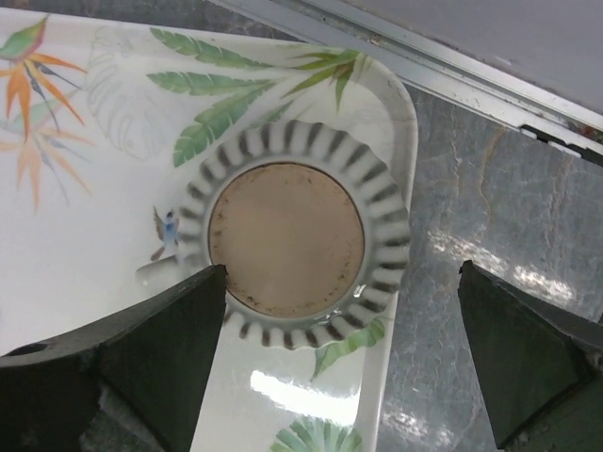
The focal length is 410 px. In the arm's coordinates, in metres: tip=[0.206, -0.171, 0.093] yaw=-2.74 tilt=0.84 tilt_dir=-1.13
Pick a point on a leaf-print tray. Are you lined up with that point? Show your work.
Leaf-print tray: pixel (97, 104)
Where the gripper would land if it went straight down: (342, 271)
Error right in the image ≈ -0.144 m
Error up in the image ≈ 0.083 m
Image right, in the arm's axes = (cos(yaw), sin(yaw)) = (cos(-2.74), sin(-2.74)) = (-0.920, -0.391)
Image up, in the arm's axes = (-sin(yaw), cos(yaw)) = (0.391, -0.920)
Move = error right × image right + error up × image up = -0.144 × (-0.920, -0.391) + 0.083 × (0.391, -0.920) = (0.165, -0.020) m
New position = tip + move = (0.206, -0.171) + (0.165, -0.020) = (0.371, -0.191) m
Length of the move = √(0.165² + (-0.020)²) = 0.166 m
Lined up (within 0.02 m)? 0.166 ≥ 0.02, so no
